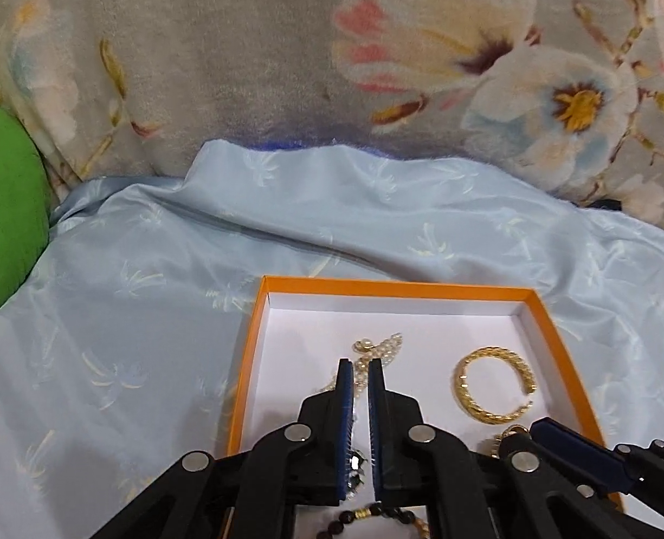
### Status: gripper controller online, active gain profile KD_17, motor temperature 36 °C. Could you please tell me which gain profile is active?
It is KD_17.

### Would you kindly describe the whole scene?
A shallow box holding several pieces of jewellery rests on a shiny, light-coloured fabric, with a floral plush fabric behind it. The black jaws of a gripper reach in from the bottom of the view, and part of a rounded green object shows at the left edge.

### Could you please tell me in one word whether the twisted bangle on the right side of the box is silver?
Gold

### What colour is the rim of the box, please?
The rim of the box is orange.

### Between the pale blue satin cloth at (x=154, y=277) and the grey plush blanket at (x=230, y=38), what's the distance?
Roughly 21.3 cm.

